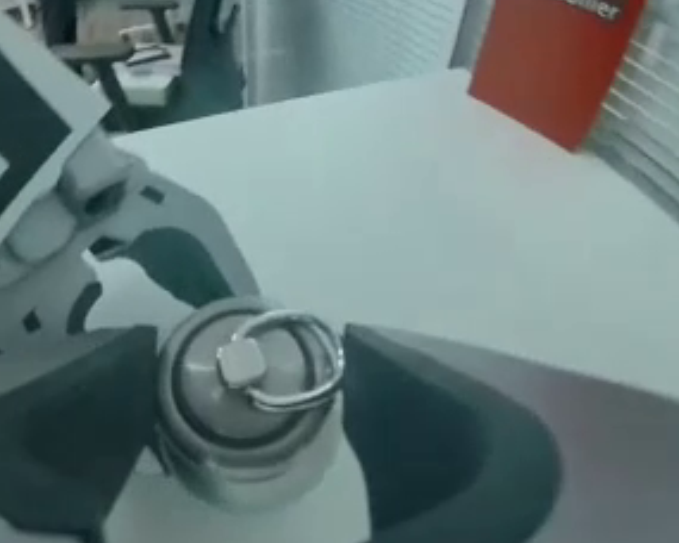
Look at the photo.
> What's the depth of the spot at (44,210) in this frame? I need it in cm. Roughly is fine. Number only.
10
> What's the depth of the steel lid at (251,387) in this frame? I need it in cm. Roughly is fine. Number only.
11
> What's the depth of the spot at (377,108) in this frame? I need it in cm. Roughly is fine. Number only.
44
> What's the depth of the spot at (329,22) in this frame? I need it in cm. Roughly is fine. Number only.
80
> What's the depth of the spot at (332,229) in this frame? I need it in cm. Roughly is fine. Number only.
33
